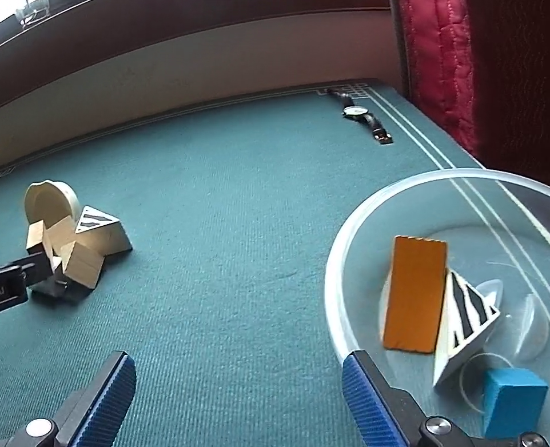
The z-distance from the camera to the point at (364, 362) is 10.3 centimetres.
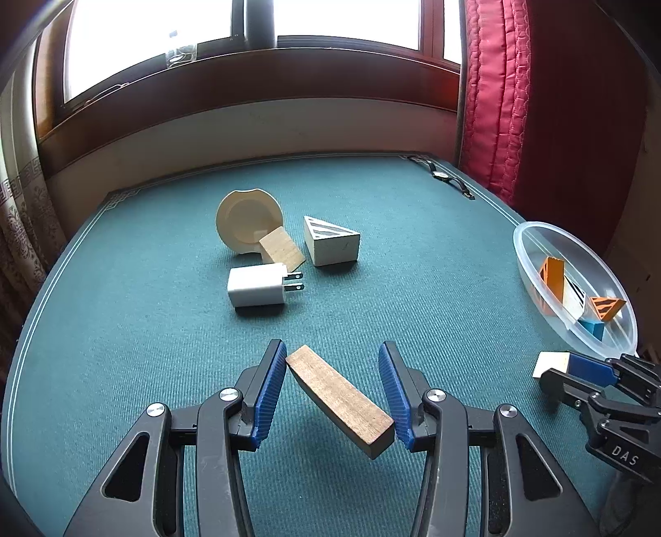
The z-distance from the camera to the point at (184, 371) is 15.0 centimetres.
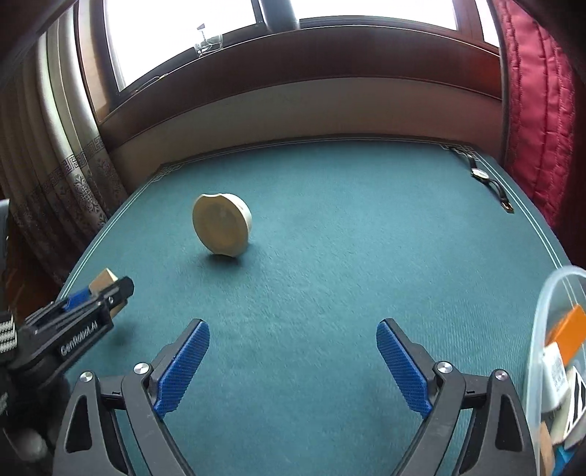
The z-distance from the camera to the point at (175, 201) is 33.3 centimetres.
